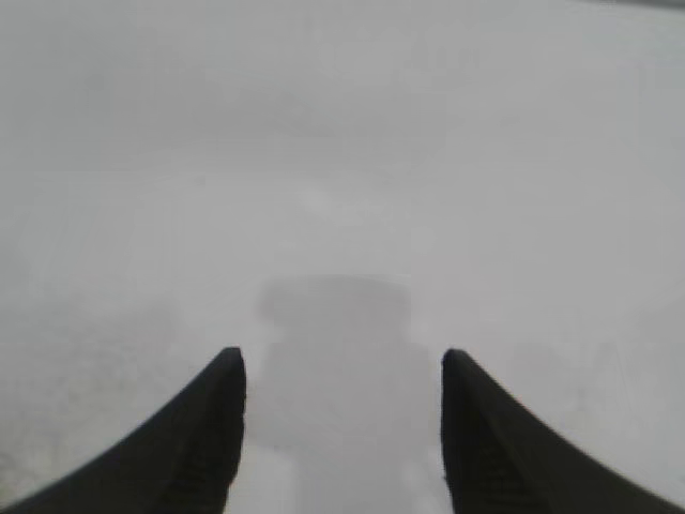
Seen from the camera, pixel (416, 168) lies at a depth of 344 millimetres.
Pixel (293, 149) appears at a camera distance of 337 millimetres.
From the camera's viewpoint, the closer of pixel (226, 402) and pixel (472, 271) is pixel (226, 402).
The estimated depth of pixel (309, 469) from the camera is 302 millimetres.
